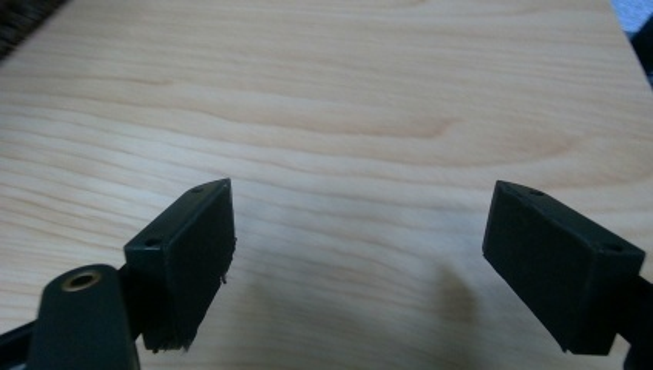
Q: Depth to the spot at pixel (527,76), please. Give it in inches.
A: Approx. 6.4 in.
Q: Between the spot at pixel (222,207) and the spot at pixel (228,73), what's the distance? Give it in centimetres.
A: Approx. 10.2 cm.
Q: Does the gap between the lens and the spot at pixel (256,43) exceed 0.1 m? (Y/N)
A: Y.
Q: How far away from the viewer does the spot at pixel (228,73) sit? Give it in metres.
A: Approx. 0.166 m.
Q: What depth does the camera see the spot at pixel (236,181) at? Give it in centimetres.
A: Approx. 13.3 cm.
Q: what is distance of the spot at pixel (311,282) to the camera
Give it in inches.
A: Approx. 4.4 in.
